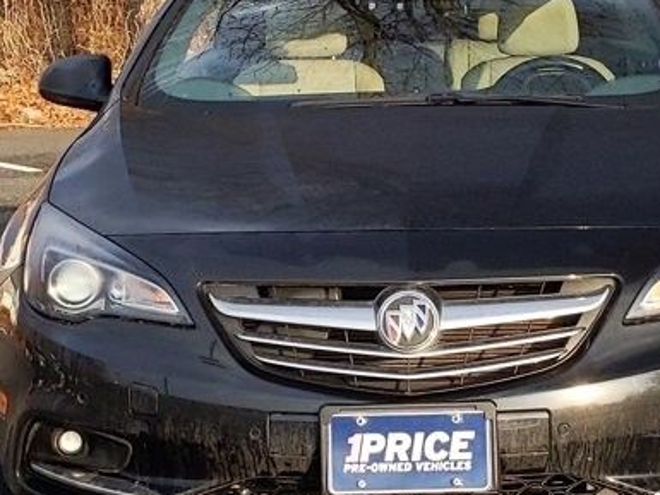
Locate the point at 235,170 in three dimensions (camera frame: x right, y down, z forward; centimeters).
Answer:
(-21, -18, 361)

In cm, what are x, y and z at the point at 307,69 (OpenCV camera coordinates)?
(-6, -50, 441)

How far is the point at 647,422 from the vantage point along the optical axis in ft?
10.0

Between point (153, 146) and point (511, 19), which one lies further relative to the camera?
point (511, 19)

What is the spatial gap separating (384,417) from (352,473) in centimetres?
12

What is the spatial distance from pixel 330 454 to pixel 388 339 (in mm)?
249

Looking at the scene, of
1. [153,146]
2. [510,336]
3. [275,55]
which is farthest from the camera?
[275,55]

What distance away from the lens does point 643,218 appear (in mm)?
3271

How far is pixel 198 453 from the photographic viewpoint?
123 inches

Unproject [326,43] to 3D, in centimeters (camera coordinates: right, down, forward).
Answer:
(-1, -58, 449)

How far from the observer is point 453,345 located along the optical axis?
3.08 metres

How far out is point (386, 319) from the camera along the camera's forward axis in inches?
121

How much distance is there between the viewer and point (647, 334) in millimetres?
3091

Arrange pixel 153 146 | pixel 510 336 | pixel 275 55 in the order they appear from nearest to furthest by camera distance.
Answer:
pixel 510 336 → pixel 153 146 → pixel 275 55

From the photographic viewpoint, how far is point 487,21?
4.54 m

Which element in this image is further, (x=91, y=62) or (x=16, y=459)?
(x=91, y=62)

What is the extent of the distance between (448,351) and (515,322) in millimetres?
143

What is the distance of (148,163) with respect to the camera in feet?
12.1

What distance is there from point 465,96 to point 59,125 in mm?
11666

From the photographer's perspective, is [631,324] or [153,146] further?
[153,146]

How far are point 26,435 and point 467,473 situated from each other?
0.93 m

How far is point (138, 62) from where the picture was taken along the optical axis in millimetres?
4524

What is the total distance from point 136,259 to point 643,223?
3.44 ft
